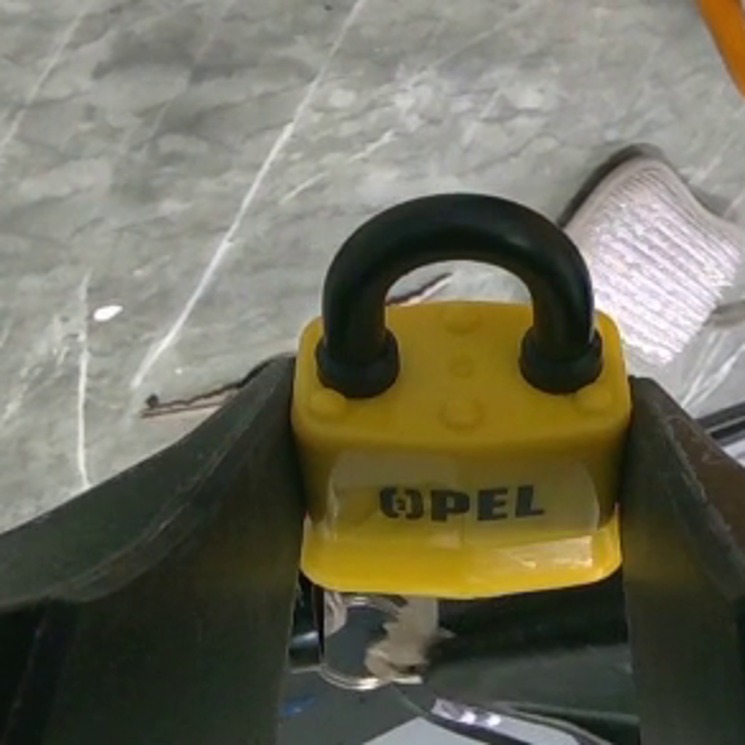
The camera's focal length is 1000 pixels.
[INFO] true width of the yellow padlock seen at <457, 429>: 4.3 centimeters.
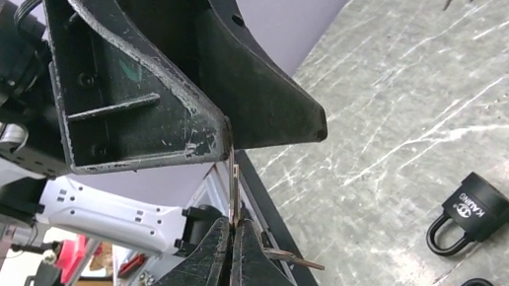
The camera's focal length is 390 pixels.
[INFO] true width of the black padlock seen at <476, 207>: 5.1 centimeters.
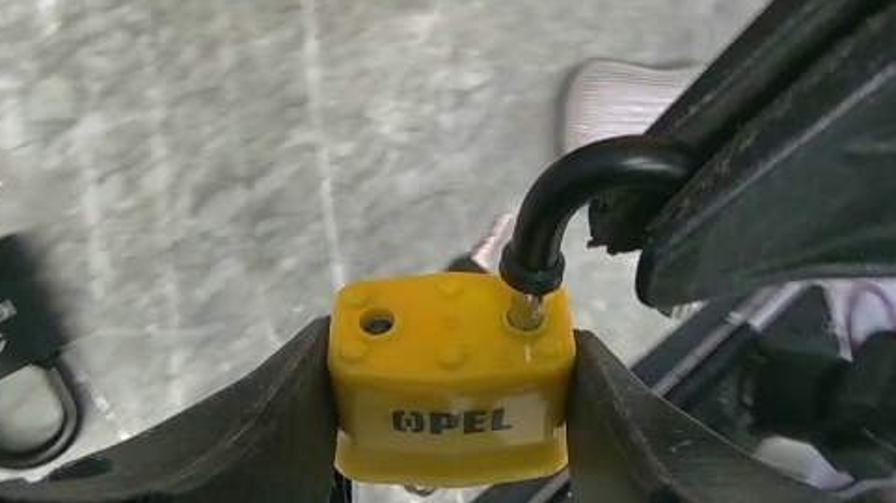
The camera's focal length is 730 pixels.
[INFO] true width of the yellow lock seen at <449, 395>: 4.1 centimeters.
